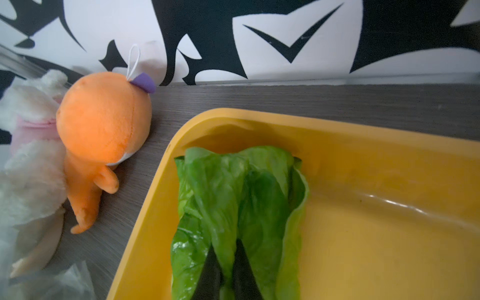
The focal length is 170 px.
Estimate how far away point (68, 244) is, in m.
0.28
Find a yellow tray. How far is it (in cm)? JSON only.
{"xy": [390, 229], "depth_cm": 11.9}
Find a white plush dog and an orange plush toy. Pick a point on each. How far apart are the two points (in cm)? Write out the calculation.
White plush dog: at (32, 177), depth ≈ 18.3 cm
Orange plush toy: at (104, 114), depth ≈ 18.4 cm
Gap in the image plane ≈ 10.1 cm
Depth gap = 18.4 - 18.3 = 0.1 cm
Straight-line distance = sqrt(gap in the image plane^2 + depth gap^2) = sqrt(10.1^2 + 0.1^2) = 10.1 cm
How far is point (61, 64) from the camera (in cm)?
35.4
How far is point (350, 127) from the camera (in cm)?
9.4
